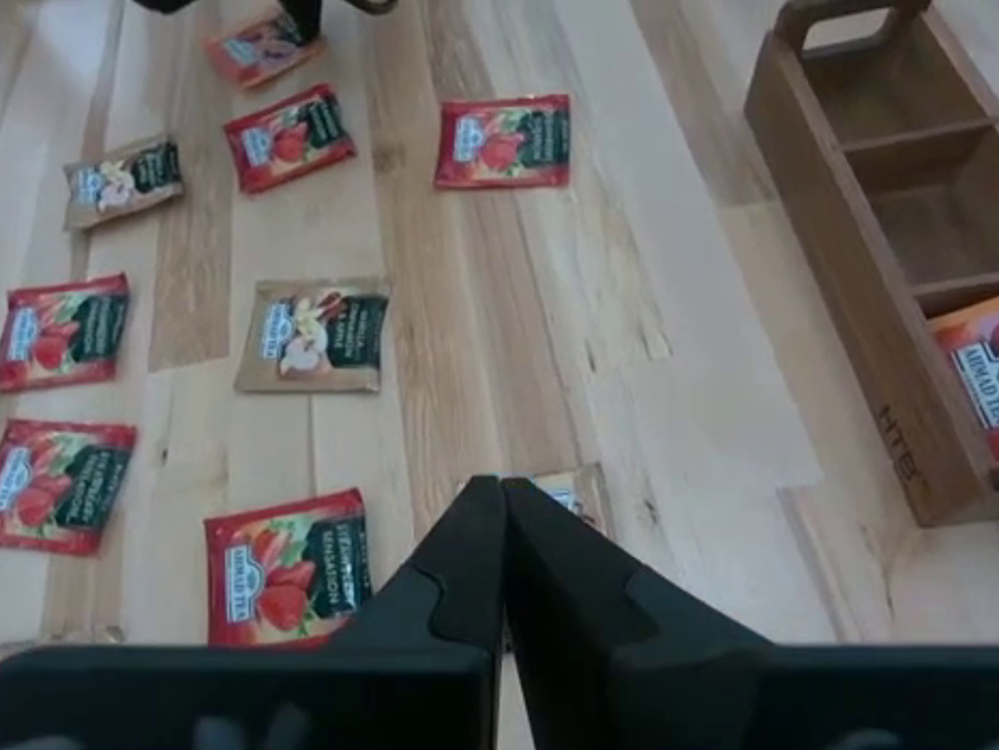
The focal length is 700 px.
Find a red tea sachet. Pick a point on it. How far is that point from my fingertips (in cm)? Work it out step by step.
Where the fingertips would meet: at (502, 501), depth ≈ 10.9 cm
Red tea sachet: at (290, 588), depth ≈ 30.1 cm
Forward = object depth - fingertip depth = 30.1 - 10.9 = 19.2 cm
Right of the fingertips ≈ -7.3 cm
Down from the fingertips ≈ 7.0 cm
Total distance = sqrt(forward^2 + right^2 + down^2) = sqrt(19.2^2 + (-7.3)^2 + 7.0^2) = 21.7 cm
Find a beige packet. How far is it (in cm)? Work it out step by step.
Location: (314, 346)
Edge pixels: (249, 335), (380, 335)
Apparent size = 380 - 249 = 131 px
Real size ≈ 7.0 cm
Depth = focal length * real size / apparent size = 700 * 7.0 / 131 = 37.4 cm
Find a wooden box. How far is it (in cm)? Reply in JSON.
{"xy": [929, 213], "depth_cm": 32.8}
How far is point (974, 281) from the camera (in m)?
0.266
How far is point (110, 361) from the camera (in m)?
0.374
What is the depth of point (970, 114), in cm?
31.0
